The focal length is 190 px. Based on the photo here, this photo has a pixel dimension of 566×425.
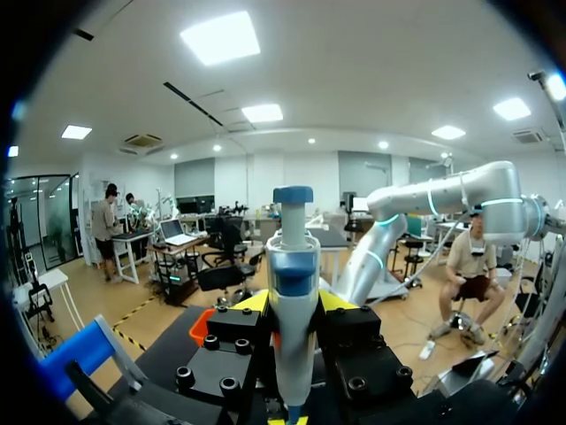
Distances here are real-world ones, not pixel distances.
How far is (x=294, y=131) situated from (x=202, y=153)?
273.0 centimetres

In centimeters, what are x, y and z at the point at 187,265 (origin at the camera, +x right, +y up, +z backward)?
(-154.0, -63.4, -239.1)

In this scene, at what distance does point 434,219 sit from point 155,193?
24.924 ft

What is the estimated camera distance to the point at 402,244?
412.6cm

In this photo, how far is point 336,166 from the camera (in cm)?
502.5

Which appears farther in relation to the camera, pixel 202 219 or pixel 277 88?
pixel 202 219

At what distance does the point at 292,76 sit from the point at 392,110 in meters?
1.743

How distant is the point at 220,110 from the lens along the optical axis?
2432mm

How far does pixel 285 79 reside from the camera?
1773 millimetres

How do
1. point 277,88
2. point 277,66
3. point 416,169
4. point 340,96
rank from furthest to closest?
1. point 416,169
2. point 340,96
3. point 277,88
4. point 277,66

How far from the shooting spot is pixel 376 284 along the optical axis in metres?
2.184

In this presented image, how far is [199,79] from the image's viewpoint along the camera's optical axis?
148.1 cm

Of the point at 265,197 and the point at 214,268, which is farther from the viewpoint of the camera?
the point at 265,197

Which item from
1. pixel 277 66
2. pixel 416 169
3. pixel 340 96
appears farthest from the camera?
pixel 416 169

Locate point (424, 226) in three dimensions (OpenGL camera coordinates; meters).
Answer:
(3.008, -0.101, -3.508)

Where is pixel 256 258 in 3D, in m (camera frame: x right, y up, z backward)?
(-0.400, -0.420, -2.068)

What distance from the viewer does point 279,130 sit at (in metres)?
3.453

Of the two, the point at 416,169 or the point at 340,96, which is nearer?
the point at 340,96

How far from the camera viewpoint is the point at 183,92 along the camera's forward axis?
5.417ft

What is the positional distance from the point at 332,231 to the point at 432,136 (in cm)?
341.9

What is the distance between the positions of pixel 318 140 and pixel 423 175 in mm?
3622

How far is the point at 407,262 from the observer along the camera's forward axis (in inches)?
88.21

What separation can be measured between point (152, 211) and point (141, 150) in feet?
8.220
